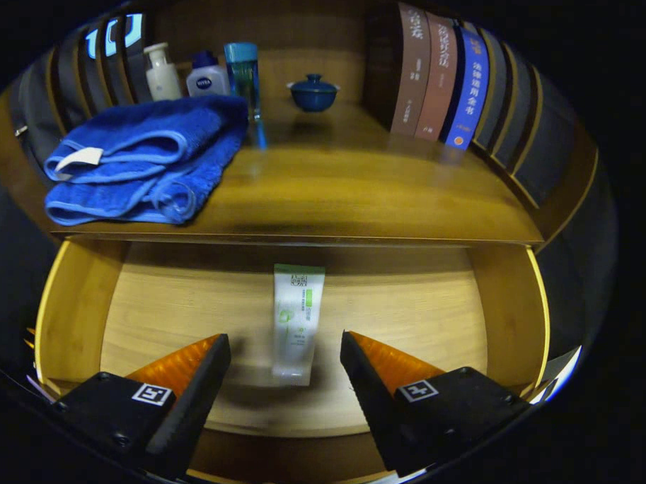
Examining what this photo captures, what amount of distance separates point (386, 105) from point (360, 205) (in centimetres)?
21.1

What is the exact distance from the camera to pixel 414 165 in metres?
0.209

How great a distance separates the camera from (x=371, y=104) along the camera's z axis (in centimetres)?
31.2

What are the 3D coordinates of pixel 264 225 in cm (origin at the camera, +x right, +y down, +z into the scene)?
(-3.6, -1.2, 14.2)

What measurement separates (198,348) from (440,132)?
376 mm

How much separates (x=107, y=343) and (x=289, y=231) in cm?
28.3

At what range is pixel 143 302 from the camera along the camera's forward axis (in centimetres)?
20.5

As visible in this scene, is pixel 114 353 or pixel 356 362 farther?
pixel 114 353

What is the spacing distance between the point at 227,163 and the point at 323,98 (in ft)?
0.584

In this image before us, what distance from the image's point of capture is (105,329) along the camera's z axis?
0.171 meters

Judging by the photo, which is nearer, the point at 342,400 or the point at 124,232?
the point at 124,232

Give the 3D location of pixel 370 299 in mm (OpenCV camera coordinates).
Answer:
(55, 73, 249)

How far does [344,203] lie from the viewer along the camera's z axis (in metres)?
0.163

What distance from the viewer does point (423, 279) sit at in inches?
10.64

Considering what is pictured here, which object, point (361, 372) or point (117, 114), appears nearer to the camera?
point (361, 372)

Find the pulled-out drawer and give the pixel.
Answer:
[75, 315]

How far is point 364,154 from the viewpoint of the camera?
8.38 inches

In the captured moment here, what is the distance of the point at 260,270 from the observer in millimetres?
252
